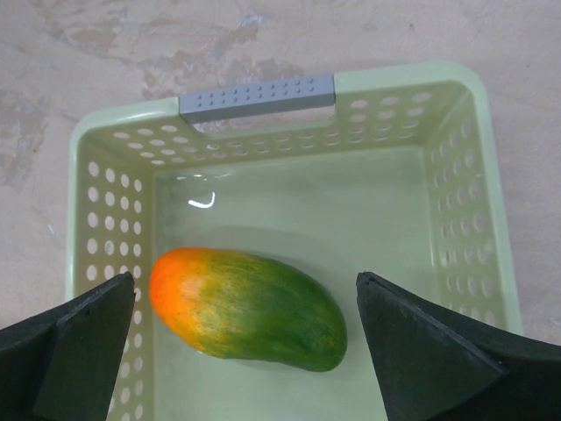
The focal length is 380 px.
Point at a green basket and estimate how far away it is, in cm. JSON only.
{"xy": [355, 192], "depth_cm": 25.1}
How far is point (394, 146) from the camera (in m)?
0.247
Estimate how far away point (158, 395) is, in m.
0.263
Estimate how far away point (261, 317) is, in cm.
20.1
